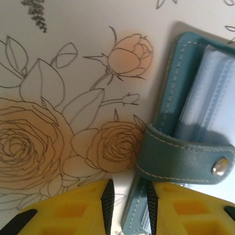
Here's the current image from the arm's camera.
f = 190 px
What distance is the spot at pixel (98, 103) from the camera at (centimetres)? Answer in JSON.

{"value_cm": 7.9}

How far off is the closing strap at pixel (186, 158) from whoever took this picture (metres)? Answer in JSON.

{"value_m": 0.080}

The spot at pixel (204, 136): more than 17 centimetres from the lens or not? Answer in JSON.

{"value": false}

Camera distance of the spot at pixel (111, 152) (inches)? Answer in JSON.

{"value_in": 3.4}

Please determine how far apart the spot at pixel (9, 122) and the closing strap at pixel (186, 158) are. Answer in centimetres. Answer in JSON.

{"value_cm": 7.2}

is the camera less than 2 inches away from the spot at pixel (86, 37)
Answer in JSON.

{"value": false}

